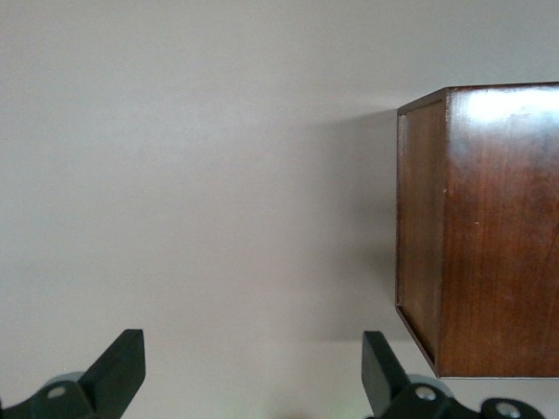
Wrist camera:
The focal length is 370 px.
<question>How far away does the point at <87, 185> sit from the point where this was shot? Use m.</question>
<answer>0.660 m</answer>
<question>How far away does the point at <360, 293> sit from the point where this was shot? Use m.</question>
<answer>0.659 m</answer>
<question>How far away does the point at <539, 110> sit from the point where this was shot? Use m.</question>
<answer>0.399 m</answer>
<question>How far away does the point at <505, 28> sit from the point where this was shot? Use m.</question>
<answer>0.582 m</answer>
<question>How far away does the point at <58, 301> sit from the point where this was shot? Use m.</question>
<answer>0.697 m</answer>
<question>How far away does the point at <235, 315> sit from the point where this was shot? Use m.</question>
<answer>0.681 m</answer>
